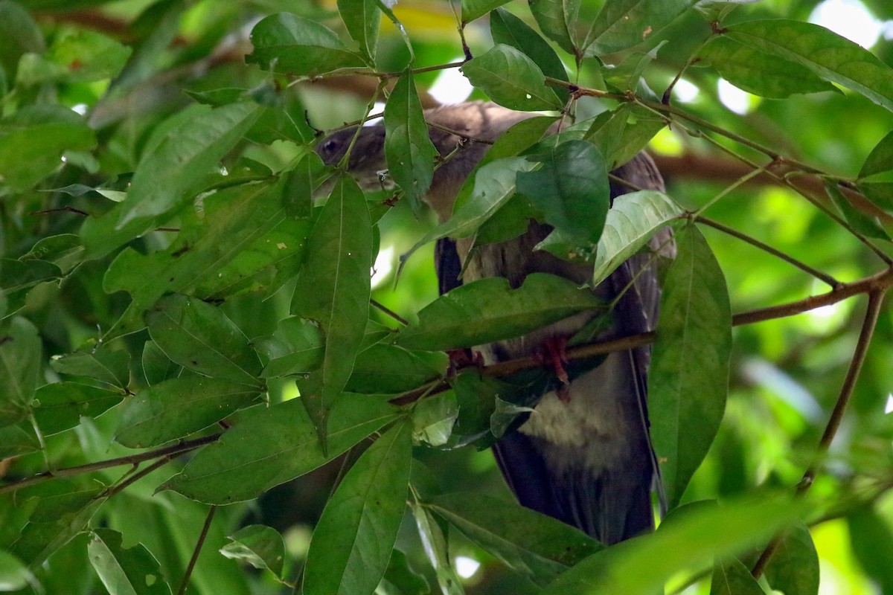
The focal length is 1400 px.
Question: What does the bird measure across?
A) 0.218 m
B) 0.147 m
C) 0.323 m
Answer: B

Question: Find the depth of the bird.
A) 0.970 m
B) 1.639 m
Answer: A

